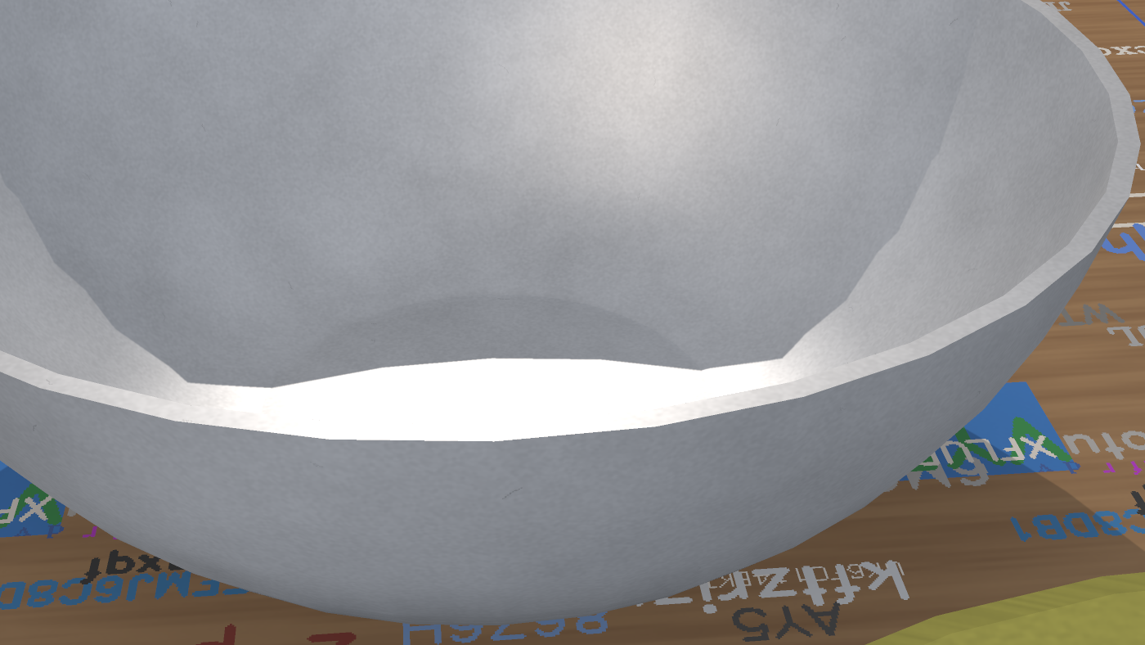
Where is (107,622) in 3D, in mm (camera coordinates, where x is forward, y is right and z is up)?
(243, -69, -45)

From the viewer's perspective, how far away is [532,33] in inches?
13.13

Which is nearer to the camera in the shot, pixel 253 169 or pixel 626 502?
pixel 626 502

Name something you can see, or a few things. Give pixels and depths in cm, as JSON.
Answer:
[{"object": "bowl", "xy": [525, 277], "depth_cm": 31.9}]

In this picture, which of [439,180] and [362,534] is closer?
[362,534]

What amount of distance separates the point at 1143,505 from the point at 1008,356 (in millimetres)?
83

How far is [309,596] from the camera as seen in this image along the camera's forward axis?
0.664 feet

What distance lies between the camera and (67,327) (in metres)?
0.271

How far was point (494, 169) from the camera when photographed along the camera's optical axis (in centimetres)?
33.1

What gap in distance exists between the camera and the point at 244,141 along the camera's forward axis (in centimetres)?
31.8

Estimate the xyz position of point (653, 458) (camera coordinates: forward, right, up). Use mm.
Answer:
(173, 9, -14)

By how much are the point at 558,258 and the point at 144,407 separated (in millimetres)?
158

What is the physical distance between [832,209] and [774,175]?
0.016 m

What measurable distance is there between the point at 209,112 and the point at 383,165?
0.036m

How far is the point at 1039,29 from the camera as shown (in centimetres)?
26.7

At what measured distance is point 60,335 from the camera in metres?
0.269

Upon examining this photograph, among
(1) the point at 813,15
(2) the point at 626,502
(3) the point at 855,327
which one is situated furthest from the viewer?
(1) the point at 813,15

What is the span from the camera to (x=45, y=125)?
0.288 metres
